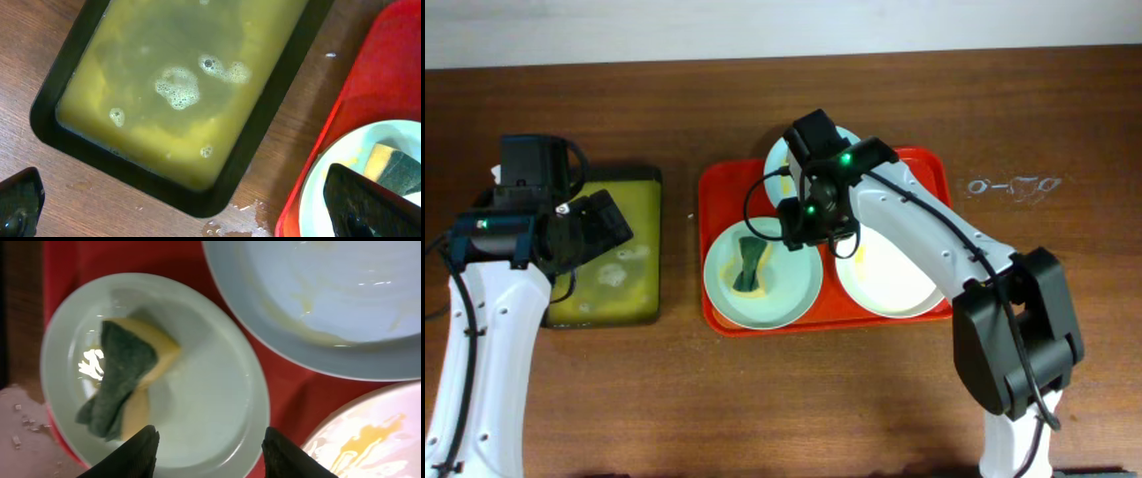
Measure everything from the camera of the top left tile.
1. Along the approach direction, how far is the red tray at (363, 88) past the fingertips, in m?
0.189 m
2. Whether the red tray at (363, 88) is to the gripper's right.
Yes
